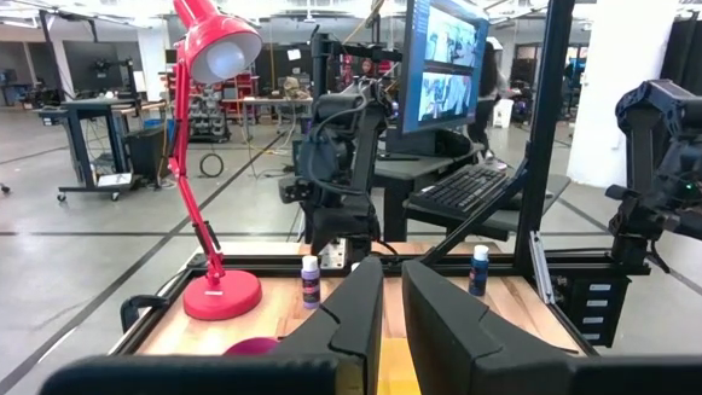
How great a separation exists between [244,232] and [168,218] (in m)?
0.614

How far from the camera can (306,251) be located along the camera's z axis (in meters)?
0.755

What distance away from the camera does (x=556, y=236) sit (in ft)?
8.338

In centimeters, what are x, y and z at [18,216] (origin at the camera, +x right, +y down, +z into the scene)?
(-230.9, 13.5, 271.8)

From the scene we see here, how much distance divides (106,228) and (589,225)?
3.262m

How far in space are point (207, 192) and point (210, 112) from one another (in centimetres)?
148.2

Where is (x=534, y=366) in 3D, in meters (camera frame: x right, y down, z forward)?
(0.020, 0.019, 0.043)

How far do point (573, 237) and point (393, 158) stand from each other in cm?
189.4

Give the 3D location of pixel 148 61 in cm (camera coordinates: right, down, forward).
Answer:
(-218.8, -147.1, 425.0)

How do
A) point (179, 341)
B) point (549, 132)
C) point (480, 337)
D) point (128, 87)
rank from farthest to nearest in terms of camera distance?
point (128, 87) → point (549, 132) → point (179, 341) → point (480, 337)

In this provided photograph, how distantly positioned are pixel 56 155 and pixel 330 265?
14.362 feet

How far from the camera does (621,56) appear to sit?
3080 millimetres

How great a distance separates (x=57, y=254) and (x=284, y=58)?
2740 mm

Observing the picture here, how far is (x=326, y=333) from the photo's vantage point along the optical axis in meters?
0.065

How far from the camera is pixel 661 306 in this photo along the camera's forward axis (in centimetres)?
183.2

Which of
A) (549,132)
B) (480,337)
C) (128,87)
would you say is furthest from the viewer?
(128,87)

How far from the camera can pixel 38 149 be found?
12.758 ft

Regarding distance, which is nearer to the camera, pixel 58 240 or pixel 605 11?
pixel 58 240

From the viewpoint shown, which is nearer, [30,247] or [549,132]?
[549,132]

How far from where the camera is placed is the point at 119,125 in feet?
10.902

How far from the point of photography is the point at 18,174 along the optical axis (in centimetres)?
345.9

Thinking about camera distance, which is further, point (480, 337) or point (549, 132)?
point (549, 132)

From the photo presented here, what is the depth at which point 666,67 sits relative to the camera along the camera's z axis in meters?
3.081
